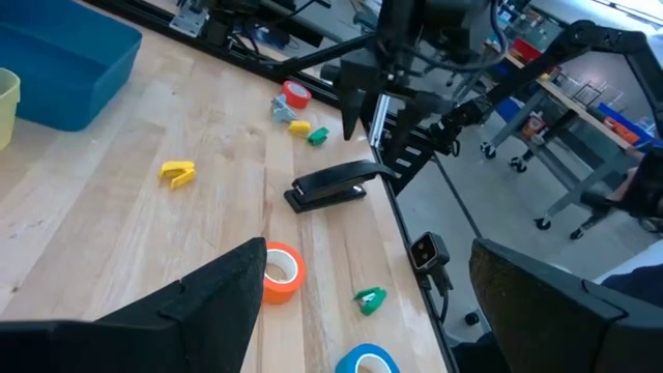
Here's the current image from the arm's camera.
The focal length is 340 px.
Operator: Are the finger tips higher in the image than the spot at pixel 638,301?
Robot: Yes
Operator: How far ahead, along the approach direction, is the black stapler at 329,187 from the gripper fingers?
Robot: 13.6 in
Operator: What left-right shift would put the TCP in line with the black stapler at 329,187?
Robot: Left 0.7 in
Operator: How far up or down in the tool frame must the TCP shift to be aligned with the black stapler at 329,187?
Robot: Down 4.0 in
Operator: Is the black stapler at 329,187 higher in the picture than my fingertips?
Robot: Yes
